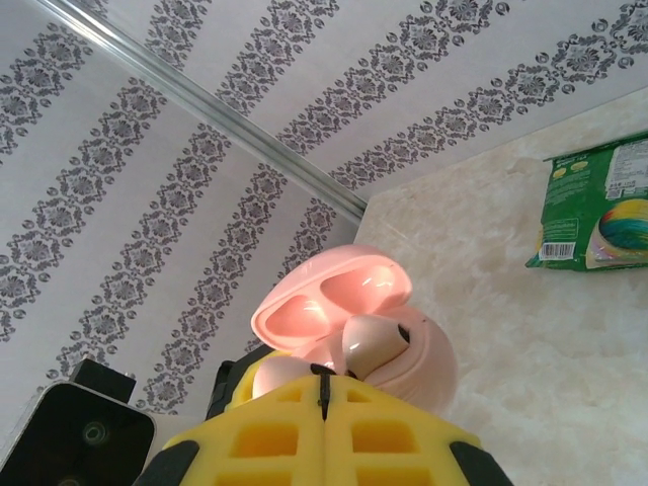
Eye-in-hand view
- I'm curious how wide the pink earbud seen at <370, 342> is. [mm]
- 15 millimeters.
